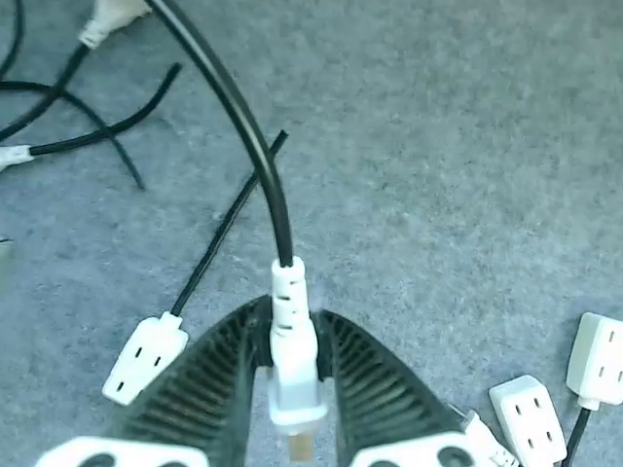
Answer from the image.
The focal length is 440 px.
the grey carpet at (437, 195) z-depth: 28.5 centimeters
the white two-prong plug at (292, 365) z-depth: 11.5 centimeters
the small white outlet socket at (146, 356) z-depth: 25.6 centimeters
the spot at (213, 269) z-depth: 27.8 centimeters
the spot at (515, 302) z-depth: 28.6 centimeters
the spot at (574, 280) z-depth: 28.8 centimeters
